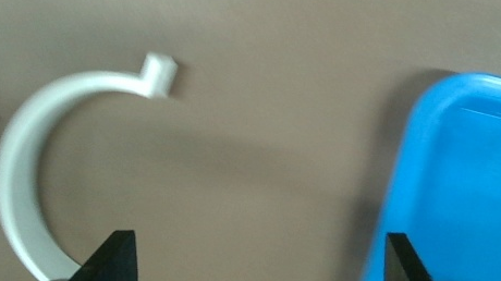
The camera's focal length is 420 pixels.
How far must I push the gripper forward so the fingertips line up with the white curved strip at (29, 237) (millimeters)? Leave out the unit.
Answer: 129
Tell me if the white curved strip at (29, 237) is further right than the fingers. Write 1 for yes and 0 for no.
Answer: 0
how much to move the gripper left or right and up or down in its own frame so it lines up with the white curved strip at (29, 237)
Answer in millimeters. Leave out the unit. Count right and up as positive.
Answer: (-173, -51)
